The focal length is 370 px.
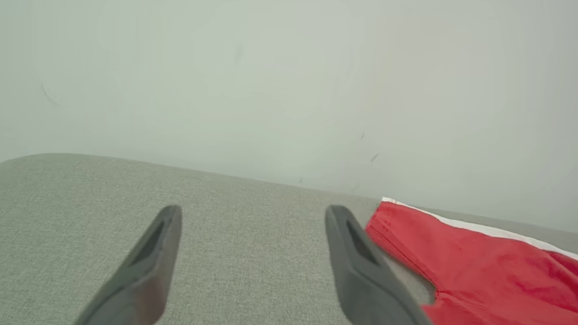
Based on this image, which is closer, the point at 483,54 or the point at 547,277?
the point at 547,277

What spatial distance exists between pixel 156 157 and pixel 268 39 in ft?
0.871

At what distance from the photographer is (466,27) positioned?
56.1cm

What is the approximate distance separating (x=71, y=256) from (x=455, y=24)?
1.883 feet

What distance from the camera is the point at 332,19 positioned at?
54.0 cm

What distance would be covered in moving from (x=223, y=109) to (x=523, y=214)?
57.9 cm

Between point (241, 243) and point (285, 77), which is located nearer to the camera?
point (241, 243)

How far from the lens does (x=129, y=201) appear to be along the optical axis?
34.9 centimetres

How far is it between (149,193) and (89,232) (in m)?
0.082

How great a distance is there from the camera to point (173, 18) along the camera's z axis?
20.47 inches

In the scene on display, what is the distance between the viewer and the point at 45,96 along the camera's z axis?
21.37 inches

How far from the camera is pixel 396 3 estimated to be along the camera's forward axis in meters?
0.539

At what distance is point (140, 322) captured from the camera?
74mm

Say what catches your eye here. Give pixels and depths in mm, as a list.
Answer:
- shorts (518, 308): 310 mm

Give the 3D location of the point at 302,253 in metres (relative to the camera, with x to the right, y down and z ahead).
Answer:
(0.011, 0.082, 0.324)

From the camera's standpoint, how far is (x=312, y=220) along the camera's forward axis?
383 millimetres

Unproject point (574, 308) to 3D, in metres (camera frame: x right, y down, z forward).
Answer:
(0.247, 0.126, 0.327)
